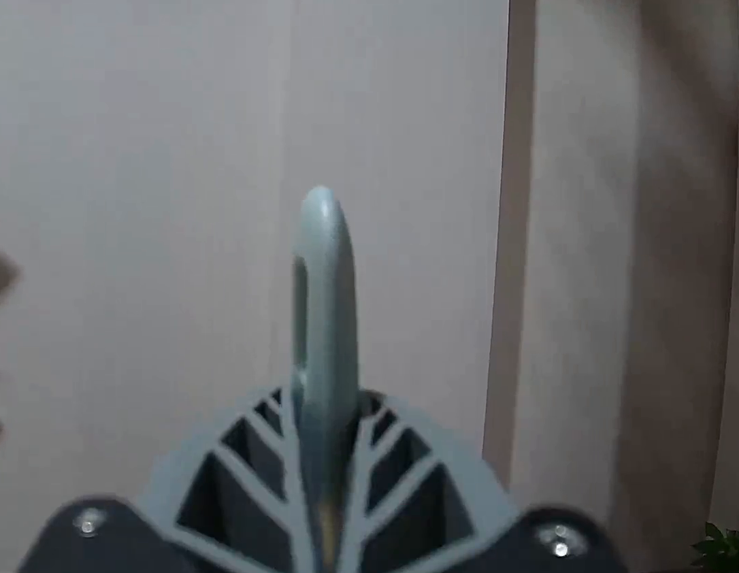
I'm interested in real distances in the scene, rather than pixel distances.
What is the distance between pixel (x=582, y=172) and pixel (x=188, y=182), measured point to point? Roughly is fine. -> Somewhere around 1.1 m.
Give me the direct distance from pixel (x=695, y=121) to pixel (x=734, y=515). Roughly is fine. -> Close to 1.1 m.
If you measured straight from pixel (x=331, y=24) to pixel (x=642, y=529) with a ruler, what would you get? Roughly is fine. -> I get 1.6 m.
